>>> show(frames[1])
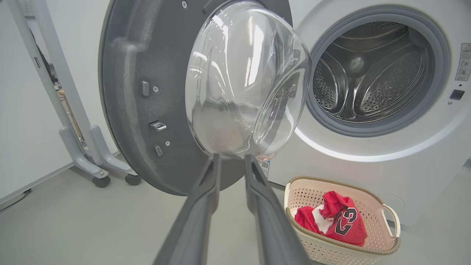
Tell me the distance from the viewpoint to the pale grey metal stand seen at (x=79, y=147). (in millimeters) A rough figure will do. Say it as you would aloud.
seven hundred seventeen millimetres
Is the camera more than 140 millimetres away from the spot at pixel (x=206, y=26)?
yes
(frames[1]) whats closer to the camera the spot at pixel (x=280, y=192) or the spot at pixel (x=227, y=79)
the spot at pixel (x=227, y=79)
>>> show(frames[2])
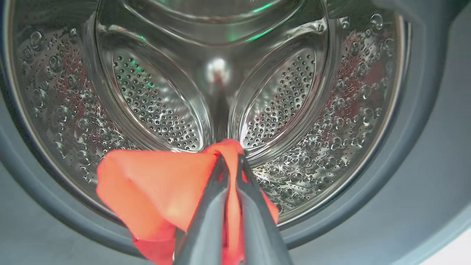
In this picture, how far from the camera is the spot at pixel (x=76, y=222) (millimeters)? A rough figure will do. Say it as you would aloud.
one hundred fifty-one millimetres
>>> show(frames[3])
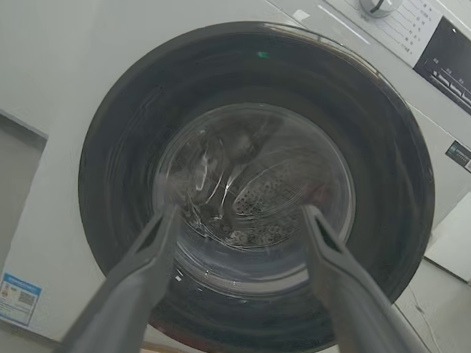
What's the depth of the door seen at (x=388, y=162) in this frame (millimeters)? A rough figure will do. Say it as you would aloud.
three hundred seventy-seven millimetres
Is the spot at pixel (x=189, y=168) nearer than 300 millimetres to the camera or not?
no
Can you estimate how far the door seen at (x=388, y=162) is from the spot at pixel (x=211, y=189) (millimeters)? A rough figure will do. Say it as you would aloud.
two hundred fifty-three millimetres
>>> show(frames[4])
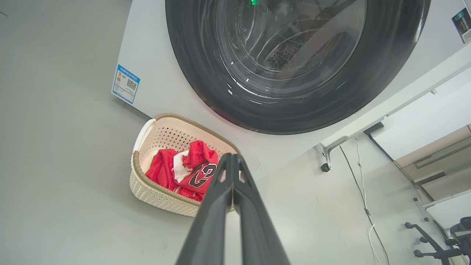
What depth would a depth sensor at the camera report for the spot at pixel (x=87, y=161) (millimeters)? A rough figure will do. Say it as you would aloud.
four hundred seventeen millimetres
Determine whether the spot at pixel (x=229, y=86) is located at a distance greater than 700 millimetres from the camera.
no
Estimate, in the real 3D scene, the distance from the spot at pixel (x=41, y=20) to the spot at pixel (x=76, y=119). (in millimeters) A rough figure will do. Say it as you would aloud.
four hundred eighteen millimetres
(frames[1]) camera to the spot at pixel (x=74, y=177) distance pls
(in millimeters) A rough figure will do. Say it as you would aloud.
seven hundred forty-five millimetres
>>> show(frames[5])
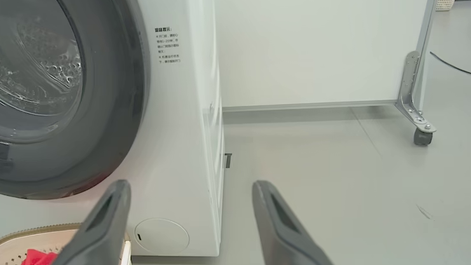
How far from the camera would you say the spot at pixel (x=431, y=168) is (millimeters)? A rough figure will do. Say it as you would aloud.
nine hundred nine millimetres
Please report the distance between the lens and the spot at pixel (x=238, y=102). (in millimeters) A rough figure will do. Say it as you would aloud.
one thousand one hundred eleven millimetres
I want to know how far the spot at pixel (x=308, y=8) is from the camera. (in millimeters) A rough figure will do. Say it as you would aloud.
nine hundred seventy-two millimetres
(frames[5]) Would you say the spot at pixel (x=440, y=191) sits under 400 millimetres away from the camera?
no
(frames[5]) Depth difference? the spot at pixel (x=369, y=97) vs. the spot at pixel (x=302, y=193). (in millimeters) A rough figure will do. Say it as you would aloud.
two hundred eighty-five millimetres
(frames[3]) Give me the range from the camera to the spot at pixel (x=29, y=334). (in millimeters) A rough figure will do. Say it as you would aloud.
five hundred forty-four millimetres
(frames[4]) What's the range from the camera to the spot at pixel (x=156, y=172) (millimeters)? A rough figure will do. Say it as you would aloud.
four hundred fifty-eight millimetres
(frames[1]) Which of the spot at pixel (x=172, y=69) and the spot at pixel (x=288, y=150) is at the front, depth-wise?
the spot at pixel (x=172, y=69)
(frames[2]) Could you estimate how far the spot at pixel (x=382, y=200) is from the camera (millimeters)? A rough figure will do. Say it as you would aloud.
one hundred twenty-one millimetres
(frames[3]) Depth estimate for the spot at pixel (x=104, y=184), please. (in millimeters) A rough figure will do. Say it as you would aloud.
three hundred ninety-eight millimetres
